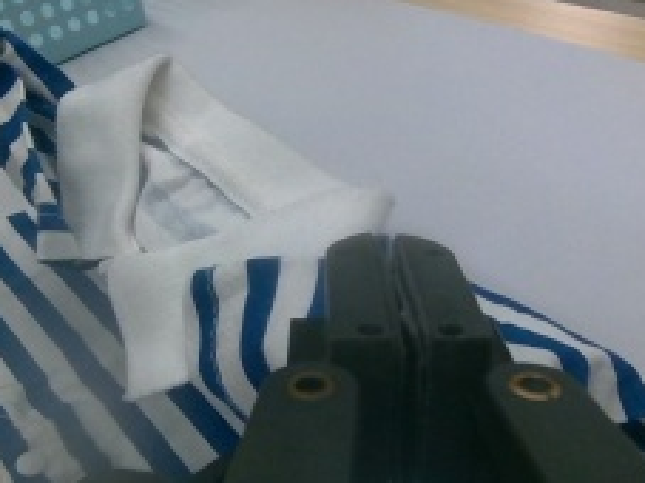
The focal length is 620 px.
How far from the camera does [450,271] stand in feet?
0.310

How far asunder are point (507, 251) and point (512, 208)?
27mm

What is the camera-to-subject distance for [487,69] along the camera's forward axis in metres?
0.366

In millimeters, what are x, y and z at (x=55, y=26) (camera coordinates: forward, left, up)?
(437, 189, 152)

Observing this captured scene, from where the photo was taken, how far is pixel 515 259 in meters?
0.248

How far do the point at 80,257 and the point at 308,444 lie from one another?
15.9 centimetres

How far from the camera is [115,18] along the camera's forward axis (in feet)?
1.522

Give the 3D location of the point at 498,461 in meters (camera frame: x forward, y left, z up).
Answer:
(0.065, -0.019, -0.023)

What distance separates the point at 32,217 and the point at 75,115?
13.2cm

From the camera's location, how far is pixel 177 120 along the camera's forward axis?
203 millimetres

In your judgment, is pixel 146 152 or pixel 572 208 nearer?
pixel 146 152

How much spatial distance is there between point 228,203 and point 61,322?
4.58 inches

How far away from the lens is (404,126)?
33.3cm

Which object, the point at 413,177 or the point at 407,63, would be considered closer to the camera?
the point at 413,177

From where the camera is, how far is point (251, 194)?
180 millimetres

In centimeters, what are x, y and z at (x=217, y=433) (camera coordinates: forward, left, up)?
(20.4, 3.5, -6.4)

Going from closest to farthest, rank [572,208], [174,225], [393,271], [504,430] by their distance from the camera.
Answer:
[504,430] < [393,271] < [174,225] < [572,208]

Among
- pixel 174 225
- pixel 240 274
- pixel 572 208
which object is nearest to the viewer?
pixel 240 274

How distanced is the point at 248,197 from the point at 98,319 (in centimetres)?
10.8

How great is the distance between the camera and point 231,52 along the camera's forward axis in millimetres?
430

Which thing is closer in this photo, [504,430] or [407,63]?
[504,430]

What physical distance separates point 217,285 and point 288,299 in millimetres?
30

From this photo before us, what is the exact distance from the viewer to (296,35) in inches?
17.23
